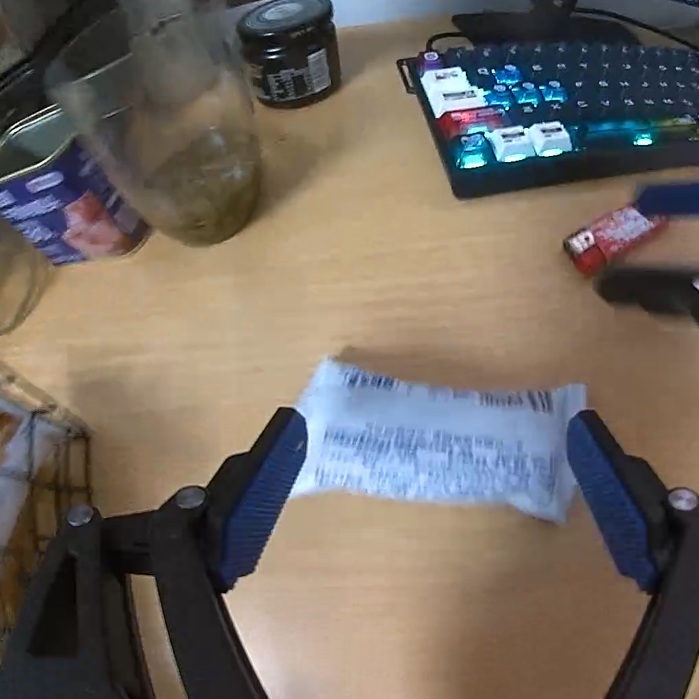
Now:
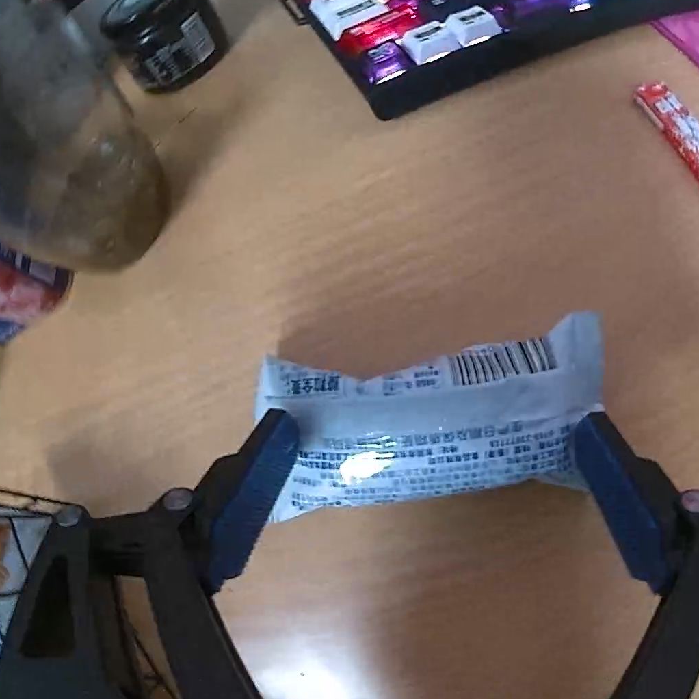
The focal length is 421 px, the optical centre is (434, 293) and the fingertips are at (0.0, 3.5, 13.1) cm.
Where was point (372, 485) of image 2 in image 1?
[397, 470]
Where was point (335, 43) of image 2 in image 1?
[434, 120]
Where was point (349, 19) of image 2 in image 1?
[452, 103]
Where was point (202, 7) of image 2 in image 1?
[329, 46]
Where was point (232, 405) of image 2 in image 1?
[267, 391]
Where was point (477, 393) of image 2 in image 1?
[492, 413]
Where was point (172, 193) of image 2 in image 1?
[260, 199]
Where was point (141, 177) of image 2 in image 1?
[248, 178]
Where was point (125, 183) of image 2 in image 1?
[227, 176]
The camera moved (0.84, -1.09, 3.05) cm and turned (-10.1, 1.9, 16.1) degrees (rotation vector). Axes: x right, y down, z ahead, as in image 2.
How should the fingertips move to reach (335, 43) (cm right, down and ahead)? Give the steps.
In image 1: (434, 120)
Lens distortion: too large to triangulate
Estimated depth ≈ 16.9 cm
Right of the camera ≈ -4.6 cm
Down from the camera ≈ -11.8 cm
From the fingertips = (right, down, depth) - fingertips = (-4.6, -11.8, 16.9) - (0.0, 3.5, 13.1) = (-4.6, -15.3, 3.8) cm
Between the fingers? no
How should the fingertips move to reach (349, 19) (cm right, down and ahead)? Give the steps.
In image 1: (452, 103)
Lens distortion: too large to triangulate
Estimated depth ≈ 16.7 cm
Right of the camera ≈ -4.0 cm
Down from the camera ≈ -13.1 cm
From the fingertips = (right, down, depth) - fingertips = (-4.0, -13.1, 16.7) - (0.0, 3.5, 13.1) = (-4.0, -16.6, 3.6) cm
Between the fingers? no
